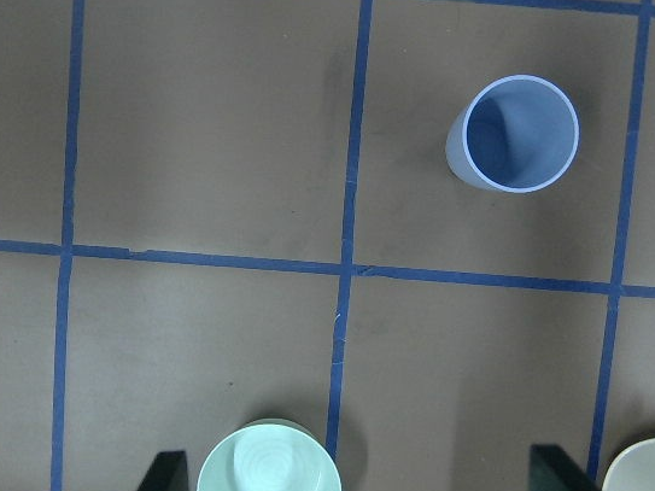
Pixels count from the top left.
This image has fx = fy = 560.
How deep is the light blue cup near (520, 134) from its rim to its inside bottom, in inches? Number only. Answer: 4.0
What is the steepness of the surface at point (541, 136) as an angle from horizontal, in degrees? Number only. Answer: 84
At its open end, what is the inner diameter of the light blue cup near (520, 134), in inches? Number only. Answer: 2.8
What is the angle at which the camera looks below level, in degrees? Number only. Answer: 86
